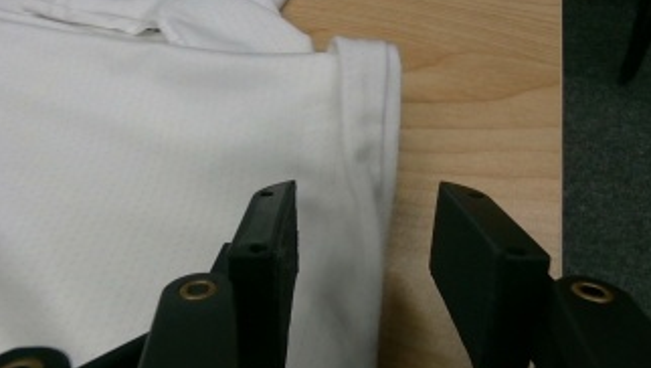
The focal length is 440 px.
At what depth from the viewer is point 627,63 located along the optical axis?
40.01 inches

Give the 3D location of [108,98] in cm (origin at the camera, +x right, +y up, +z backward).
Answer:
(-7.5, 3.0, -15.2)

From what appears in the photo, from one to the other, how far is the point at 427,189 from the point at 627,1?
1.378 meters

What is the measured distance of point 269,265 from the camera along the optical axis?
69 millimetres

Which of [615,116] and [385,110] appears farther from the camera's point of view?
[615,116]

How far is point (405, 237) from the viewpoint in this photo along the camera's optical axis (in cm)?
12.9

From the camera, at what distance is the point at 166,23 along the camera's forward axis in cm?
16.3

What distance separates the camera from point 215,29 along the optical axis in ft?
0.531

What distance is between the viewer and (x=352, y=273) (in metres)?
0.110

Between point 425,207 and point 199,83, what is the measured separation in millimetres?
85

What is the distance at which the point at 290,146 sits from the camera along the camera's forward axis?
138 millimetres

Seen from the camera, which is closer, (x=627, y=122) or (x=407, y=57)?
(x=407, y=57)

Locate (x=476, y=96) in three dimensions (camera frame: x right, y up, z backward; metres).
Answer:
(0.053, 0.031, -0.155)

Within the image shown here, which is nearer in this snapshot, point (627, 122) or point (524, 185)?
point (524, 185)

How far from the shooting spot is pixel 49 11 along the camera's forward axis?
0.172 metres

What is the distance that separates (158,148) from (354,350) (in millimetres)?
89

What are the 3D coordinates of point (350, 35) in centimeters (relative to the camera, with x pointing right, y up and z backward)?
(1.0, 5.7, -17.2)

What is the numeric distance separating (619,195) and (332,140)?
0.950 meters

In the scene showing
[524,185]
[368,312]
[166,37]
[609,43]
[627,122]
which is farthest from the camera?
[609,43]

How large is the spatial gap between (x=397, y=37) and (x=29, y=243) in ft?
0.472

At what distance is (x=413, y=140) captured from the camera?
14.6 cm

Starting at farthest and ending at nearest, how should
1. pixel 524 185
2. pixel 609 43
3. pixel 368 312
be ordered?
pixel 609 43
pixel 524 185
pixel 368 312
